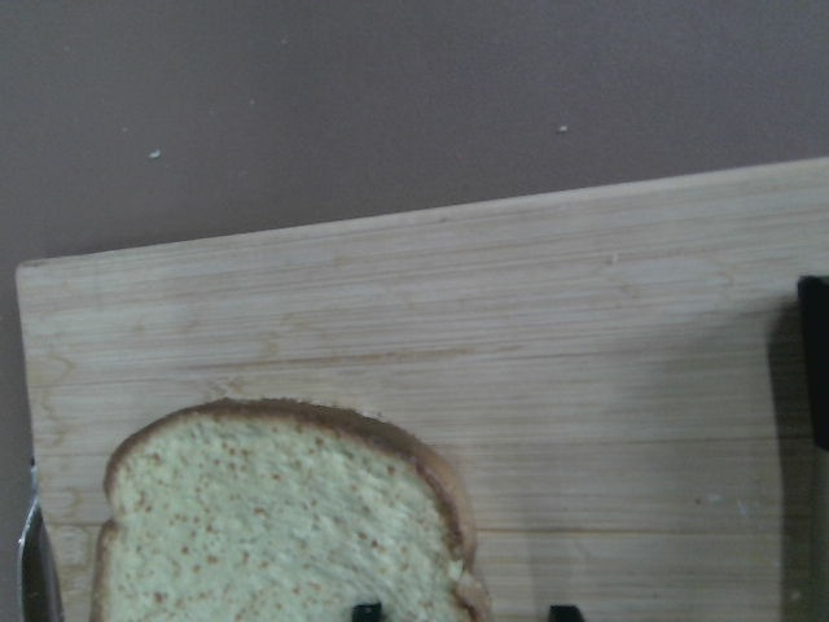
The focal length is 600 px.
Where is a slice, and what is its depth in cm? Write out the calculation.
Location: (273, 520)
Edge pixels: (112, 510), (470, 510)
Apparent size = 470 − 112 = 358 px
True size ≈ 10.1 cm
Depth = focal length × true size ÷ apparent size = 600 × 10.1 ÷ 358 = 16.9 cm
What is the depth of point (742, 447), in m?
0.14
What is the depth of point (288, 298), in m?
0.17
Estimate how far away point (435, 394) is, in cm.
16.2
